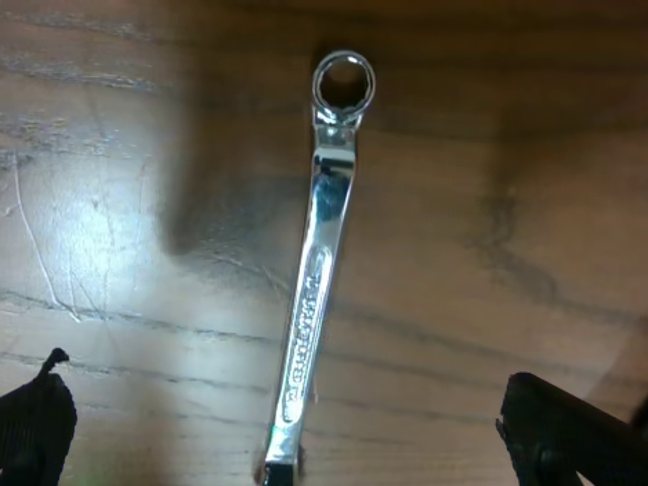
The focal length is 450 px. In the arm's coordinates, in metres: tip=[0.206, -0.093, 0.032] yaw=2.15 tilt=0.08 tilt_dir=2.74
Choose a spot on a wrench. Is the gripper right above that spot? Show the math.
Wrench: pixel (315, 263)
Going straight down, the gripper lands at: (274, 302)
Offset right in the image ≈ 0.010 m
Offset up in the image ≈ 0.019 m
Image right, in the arm's axes = (cos(yaw), sin(yaw)) = (cos(2.15), sin(2.15)) = (-0.547, 0.837)
Image up, in the arm's axes = (-sin(yaw), cos(yaw)) = (-0.837, -0.547)
Move = offset right × image right + offset up × image up = 0.010 × (-0.547, 0.837) + 0.019 × (-0.837, -0.547) = (-0.021, -0.002) m
Target = tip + move = (0.206, -0.093) + (-0.021, -0.002) = (0.185, -0.095) m
Distance to move = √((-0.021)² + (-0.002)²) = 0.021 m
Lined up (within 0.02 m)? 0.021 ≥ 0.02, so no
